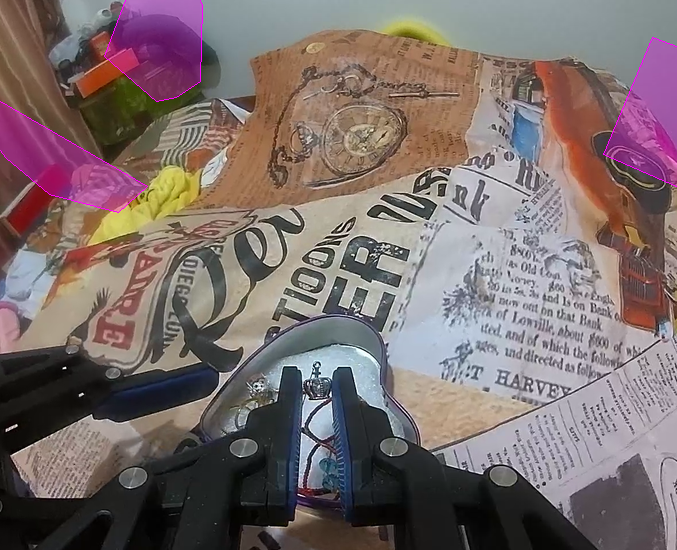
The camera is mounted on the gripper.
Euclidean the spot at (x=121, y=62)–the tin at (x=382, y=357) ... 155 centimetres.
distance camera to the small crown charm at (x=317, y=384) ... 17 centimetres.
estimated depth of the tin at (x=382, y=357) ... 17 centimetres.
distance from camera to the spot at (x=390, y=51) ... 55 centimetres.
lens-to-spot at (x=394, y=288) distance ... 23 centimetres.
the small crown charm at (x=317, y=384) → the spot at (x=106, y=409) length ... 10 centimetres.
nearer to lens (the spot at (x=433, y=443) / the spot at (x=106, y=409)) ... The spot at (x=106, y=409).
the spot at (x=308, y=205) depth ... 33 centimetres.
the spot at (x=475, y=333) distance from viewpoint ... 20 centimetres.
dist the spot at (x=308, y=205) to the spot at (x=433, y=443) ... 23 centimetres.
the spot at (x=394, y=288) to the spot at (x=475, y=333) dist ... 6 centimetres.
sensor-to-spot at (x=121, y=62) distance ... 105 centimetres.
